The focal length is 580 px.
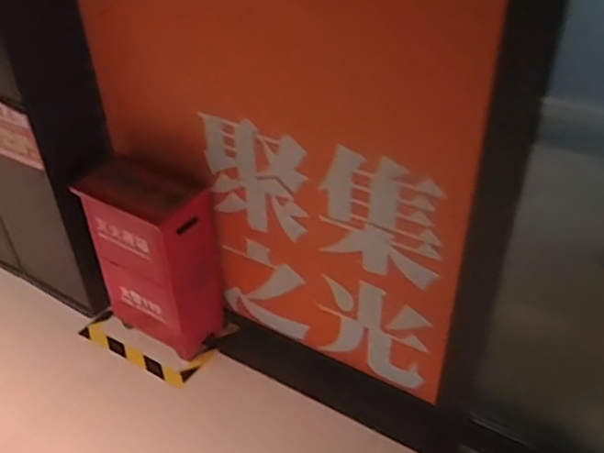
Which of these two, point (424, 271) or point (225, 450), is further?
point (225, 450)

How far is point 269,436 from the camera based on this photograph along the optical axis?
1.570 metres

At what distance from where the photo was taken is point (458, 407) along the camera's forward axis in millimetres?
1480

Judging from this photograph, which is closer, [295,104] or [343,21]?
[343,21]

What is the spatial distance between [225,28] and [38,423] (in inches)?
45.73

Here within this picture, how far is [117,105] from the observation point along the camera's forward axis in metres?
1.569

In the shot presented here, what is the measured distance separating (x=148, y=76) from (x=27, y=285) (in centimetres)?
100.5

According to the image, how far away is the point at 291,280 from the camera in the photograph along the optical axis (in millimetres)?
1572

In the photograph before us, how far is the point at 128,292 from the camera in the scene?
1.669m

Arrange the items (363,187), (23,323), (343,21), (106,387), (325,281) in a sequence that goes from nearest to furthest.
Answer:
(343,21)
(363,187)
(325,281)
(106,387)
(23,323)

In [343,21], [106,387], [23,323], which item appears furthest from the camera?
[23,323]

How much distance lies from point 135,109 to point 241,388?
813 mm

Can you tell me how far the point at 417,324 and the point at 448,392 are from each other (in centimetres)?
22.5

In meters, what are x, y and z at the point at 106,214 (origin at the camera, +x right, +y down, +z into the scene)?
(-0.502, -0.032, 1.497)

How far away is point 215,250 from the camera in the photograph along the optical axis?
5.350 ft

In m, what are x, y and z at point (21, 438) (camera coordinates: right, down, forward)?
(-0.749, 0.567, 1.561)

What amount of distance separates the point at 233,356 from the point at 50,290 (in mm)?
682

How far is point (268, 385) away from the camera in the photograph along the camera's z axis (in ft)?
5.340

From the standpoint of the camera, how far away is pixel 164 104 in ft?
4.894

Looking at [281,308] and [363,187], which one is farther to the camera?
[281,308]

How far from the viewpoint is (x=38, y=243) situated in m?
1.834

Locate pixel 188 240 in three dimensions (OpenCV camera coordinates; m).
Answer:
(-0.302, 0.038, 1.559)

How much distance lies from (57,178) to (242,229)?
1.723 ft
